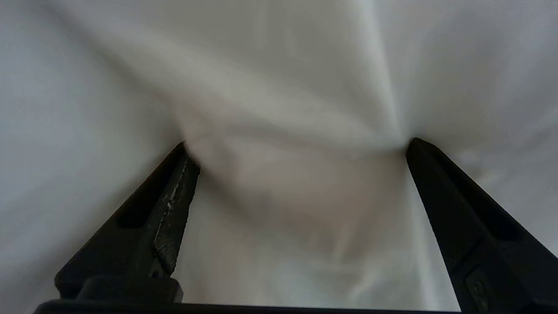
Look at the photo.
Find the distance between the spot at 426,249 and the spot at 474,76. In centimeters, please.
Around 7.3 cm, point to point.
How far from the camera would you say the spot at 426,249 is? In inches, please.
About 4.7 in from the camera.
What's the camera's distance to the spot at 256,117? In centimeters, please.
11.0 cm.
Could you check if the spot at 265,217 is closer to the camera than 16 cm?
Yes.
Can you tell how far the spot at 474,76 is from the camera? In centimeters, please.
It's about 11.3 cm away.
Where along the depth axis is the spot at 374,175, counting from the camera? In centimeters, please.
It's 11.8 cm away.
